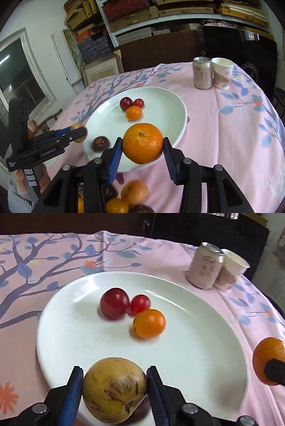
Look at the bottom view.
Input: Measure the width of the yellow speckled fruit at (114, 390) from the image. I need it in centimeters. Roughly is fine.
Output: 4 cm
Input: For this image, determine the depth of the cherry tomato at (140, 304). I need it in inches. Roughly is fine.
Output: 10 in
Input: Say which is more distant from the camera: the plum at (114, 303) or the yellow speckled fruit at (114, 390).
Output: the plum
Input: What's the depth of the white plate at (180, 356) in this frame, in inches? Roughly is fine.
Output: 9 in
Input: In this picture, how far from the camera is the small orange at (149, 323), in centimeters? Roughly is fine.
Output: 23 cm
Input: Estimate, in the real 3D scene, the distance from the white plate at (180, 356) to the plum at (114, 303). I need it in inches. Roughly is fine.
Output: 4 in
